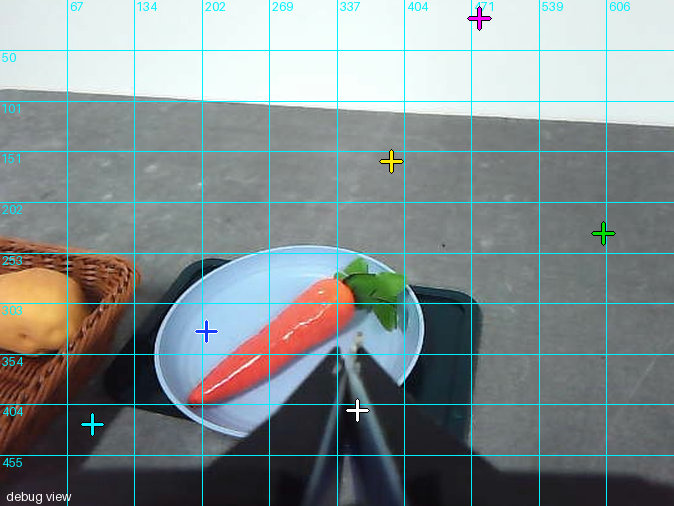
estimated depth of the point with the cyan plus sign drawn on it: 0.397 m
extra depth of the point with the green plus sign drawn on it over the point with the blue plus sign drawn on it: 0.086 m
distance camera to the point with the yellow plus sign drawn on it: 0.660 m
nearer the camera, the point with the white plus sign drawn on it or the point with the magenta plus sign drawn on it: the point with the white plus sign drawn on it
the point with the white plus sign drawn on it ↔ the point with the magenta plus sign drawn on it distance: 0.666 m
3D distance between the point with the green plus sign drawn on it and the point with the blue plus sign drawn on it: 0.372 m
